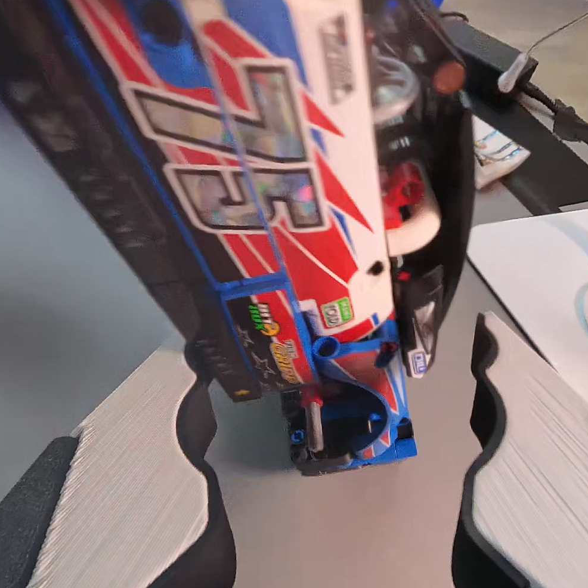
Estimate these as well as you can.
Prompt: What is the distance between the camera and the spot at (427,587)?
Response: 17.1 cm

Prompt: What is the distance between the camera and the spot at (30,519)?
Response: 7.3 cm

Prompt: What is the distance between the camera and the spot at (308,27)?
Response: 7.1 cm

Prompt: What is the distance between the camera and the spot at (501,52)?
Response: 49.1 cm

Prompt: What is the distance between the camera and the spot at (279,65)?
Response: 7.3 cm

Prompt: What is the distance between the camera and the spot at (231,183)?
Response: 8.6 cm

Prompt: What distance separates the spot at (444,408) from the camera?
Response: 23.0 cm

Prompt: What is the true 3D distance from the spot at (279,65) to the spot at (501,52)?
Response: 50.9 cm

